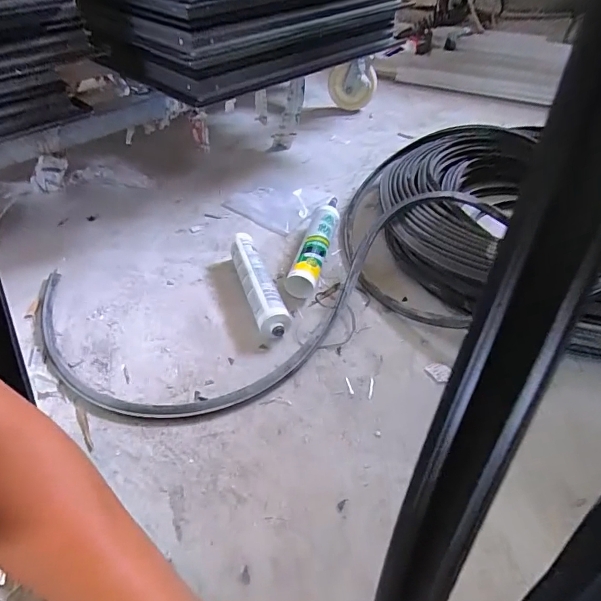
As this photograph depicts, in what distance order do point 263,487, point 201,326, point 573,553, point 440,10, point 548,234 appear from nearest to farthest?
point 548,234
point 573,553
point 263,487
point 201,326
point 440,10

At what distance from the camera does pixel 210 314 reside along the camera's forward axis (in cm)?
71.3

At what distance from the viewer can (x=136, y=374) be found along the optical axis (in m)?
0.63

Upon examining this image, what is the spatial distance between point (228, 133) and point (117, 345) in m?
0.84

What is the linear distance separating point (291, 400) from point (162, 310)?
0.28 m

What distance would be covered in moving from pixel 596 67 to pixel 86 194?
1114mm

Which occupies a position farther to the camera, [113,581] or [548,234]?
[113,581]

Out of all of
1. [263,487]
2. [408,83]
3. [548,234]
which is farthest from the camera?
[408,83]

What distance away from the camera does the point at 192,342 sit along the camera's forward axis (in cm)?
66.5

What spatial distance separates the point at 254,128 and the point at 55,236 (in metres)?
0.62

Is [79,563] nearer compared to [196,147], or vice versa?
[79,563]

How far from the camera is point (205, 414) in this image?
22.61 inches

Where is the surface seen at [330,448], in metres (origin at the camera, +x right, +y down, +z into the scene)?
(0.036, 0.180, 0.542)

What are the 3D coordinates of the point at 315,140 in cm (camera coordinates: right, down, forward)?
(4.1, -43.1, 119.3)

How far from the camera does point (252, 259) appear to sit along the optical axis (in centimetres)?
72.8

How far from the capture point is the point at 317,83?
1354 mm

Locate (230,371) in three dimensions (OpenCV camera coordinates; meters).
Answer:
(-0.098, 0.100, 0.628)

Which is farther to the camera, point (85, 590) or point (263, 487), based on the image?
point (263, 487)

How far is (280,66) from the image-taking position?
2.737 ft

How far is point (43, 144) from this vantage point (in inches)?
29.33

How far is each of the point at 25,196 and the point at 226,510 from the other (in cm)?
87.6

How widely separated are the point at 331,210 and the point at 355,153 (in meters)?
0.36

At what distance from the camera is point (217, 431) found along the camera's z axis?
0.56m
